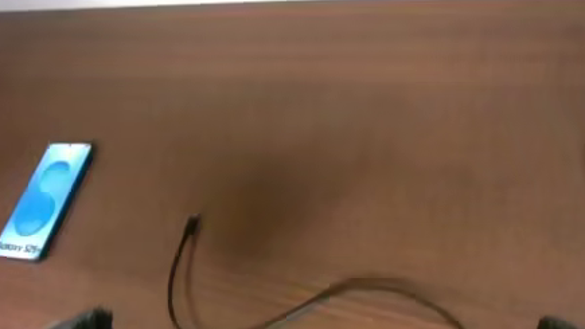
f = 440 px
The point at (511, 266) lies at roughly 14.5 in from the camera.
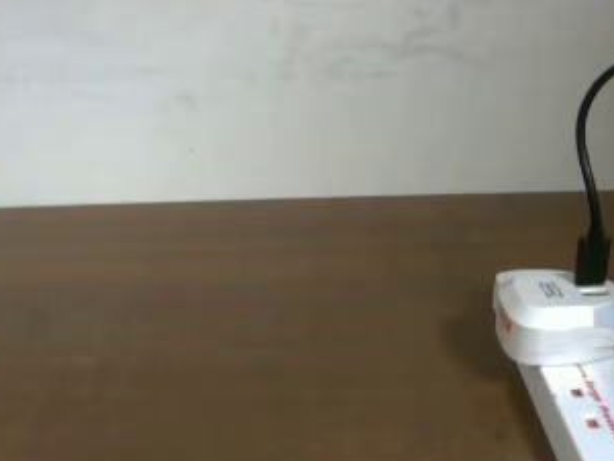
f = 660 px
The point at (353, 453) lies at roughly 13.5 in from the camera.
